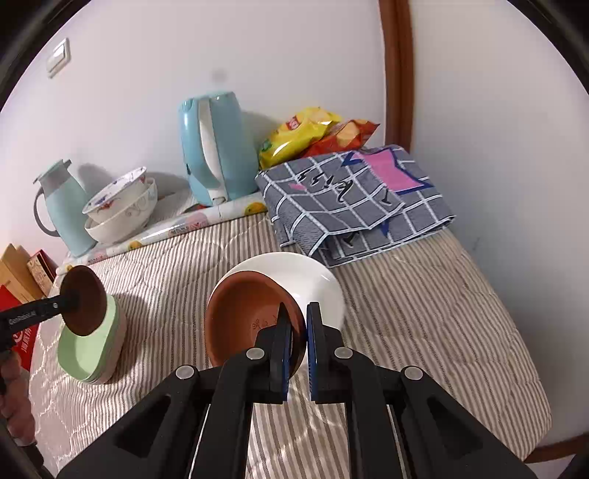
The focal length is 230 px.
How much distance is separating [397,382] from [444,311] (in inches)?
8.34

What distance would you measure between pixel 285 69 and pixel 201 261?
1.424 feet

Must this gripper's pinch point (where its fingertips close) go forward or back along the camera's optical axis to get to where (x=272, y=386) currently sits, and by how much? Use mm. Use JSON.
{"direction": "back", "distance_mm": 64}

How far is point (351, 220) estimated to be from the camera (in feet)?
0.970

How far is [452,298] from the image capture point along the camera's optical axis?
233mm

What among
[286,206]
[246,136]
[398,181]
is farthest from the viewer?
[246,136]

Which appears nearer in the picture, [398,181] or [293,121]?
[398,181]

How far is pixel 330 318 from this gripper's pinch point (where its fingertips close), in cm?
6.5

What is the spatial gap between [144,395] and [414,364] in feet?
1.001

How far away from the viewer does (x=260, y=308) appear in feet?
0.425

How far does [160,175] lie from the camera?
467 mm

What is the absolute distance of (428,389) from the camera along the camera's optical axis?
5.4 centimetres

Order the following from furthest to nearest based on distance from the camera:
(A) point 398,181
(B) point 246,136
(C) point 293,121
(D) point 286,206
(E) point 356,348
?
(C) point 293,121 > (B) point 246,136 > (A) point 398,181 > (D) point 286,206 > (E) point 356,348

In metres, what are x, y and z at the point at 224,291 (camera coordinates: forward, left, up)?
(0.123, 0.043, -0.023)

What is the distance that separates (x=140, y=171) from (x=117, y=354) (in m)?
0.410

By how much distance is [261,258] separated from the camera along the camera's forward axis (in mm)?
231

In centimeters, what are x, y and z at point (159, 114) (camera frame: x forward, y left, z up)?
(37.0, 31.5, 30.8)

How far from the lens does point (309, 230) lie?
25.6cm

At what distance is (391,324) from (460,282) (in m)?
0.124

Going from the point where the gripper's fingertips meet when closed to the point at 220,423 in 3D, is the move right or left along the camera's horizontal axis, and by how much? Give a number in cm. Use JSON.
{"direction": "left", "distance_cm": 2.2}

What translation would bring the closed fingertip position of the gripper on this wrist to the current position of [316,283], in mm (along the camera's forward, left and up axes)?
(89, -15, 5)

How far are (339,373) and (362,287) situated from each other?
20.1 centimetres

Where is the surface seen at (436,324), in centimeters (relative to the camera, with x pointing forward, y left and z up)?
(21.4, -15.7, -8.4)

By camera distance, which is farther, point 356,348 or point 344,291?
point 344,291

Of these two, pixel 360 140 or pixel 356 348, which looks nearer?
pixel 356 348

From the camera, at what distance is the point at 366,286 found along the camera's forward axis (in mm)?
264

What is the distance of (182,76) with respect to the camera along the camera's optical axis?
1.083 ft
